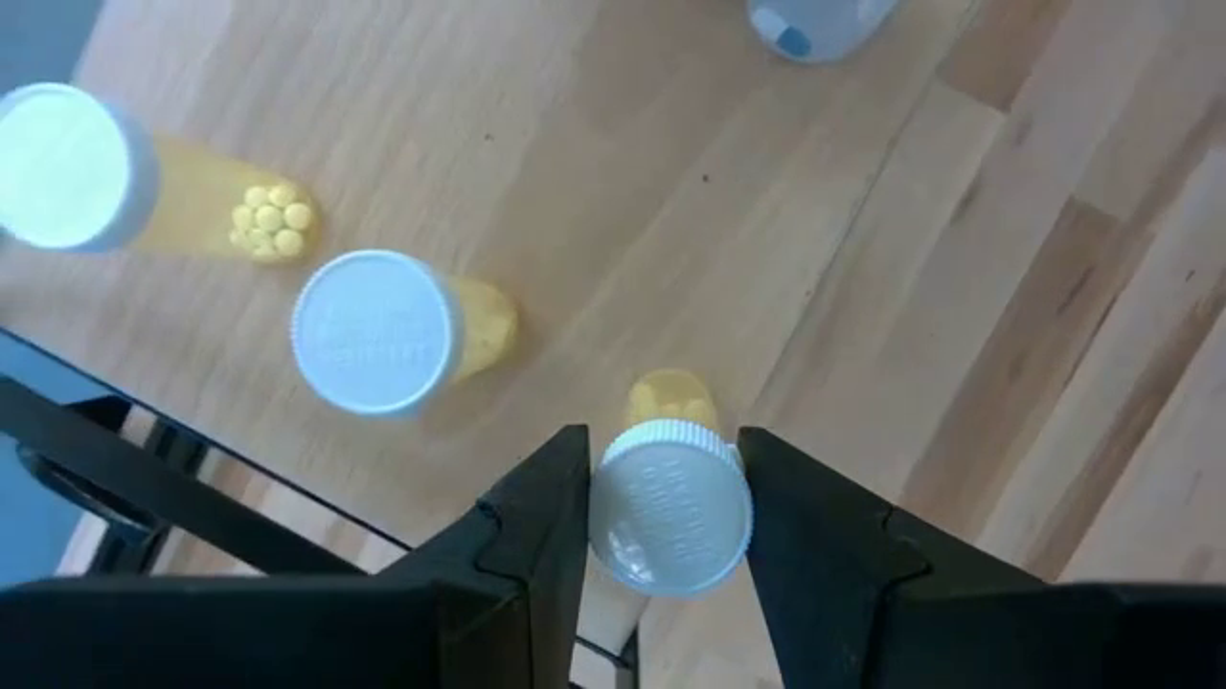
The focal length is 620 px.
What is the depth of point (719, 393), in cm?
15.6
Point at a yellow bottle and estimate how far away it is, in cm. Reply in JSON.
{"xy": [108, 188], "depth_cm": 9.9}
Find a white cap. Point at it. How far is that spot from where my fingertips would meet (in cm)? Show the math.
Where the fingertips would meet: at (674, 458), depth ≈ 11.0 cm
White cap: at (376, 326), depth ≈ 9.7 cm
Ahead = object depth - fingertip depth = 9.7 - 11.0 = -1.3 cm
Right of the fingertips ≈ -4.8 cm
Down from the fingertips ≈ -2.3 cm
Straight-line distance = √(ahead² + right² + down²) = √((-1.3)² + (-4.8)² + (-2.3)²) = 5.5 cm
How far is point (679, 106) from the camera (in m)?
0.151
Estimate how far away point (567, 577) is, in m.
0.079
